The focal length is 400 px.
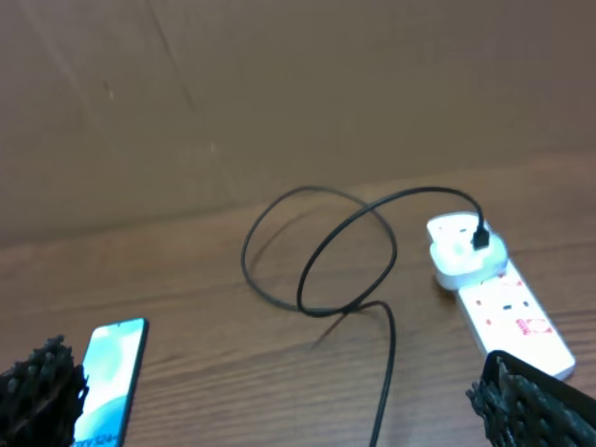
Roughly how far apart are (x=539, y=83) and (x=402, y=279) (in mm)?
301

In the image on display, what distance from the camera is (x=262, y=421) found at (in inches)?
15.02

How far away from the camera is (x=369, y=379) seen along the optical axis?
0.389 meters

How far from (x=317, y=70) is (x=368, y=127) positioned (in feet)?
0.348

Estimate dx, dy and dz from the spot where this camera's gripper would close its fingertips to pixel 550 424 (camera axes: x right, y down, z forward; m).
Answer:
(0.048, 0.002, -0.021)

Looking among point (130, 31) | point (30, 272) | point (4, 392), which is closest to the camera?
point (4, 392)

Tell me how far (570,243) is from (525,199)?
84 millimetres

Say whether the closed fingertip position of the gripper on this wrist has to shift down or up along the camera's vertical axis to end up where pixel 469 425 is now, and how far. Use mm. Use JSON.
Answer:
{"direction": "down", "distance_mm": 135}

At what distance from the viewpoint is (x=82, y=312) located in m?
0.547

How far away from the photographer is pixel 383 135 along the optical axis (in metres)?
0.558

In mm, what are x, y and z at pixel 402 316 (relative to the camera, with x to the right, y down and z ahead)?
(111, 98, 431)

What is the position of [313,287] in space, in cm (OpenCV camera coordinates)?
(1.8, 7.7, 48.7)

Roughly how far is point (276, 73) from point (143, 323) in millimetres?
352

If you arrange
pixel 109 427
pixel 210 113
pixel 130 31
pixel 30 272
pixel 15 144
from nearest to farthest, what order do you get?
pixel 109 427, pixel 130 31, pixel 210 113, pixel 15 144, pixel 30 272

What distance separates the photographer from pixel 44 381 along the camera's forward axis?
7.8 centimetres

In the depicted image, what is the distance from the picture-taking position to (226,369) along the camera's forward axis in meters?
0.432

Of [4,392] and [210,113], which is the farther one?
[210,113]

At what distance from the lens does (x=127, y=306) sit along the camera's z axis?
0.536m

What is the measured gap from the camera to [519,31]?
1.523 ft

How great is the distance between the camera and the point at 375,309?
44.4cm

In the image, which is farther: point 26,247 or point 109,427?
point 26,247

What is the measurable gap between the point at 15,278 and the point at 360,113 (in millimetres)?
602

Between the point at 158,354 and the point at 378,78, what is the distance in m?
0.426

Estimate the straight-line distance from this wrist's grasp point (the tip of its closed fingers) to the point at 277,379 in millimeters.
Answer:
339

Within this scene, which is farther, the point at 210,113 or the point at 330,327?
the point at 210,113

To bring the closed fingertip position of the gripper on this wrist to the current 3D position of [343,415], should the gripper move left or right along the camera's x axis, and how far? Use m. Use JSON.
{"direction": "right", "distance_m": 0.044}

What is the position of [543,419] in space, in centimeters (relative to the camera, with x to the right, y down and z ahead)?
(4.5, 3.6, 7.5)
